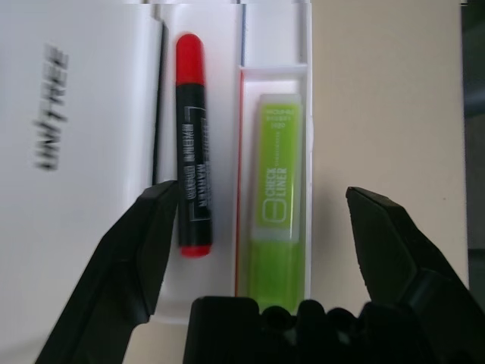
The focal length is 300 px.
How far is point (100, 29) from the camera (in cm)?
14.7
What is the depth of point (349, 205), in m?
0.117
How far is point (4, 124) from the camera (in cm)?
11.1
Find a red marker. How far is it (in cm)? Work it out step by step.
Position in the image: (192, 130)
Edge pixels: (190, 34), (195, 257)
Apparent size = √((195 - 190)² + (257 - 34)²) = 223 px
Real size ≈ 12.4 cm
Distance from the camera = focal length · real size / apparent size = 300 · 12.4 / 223 = 16.7 cm
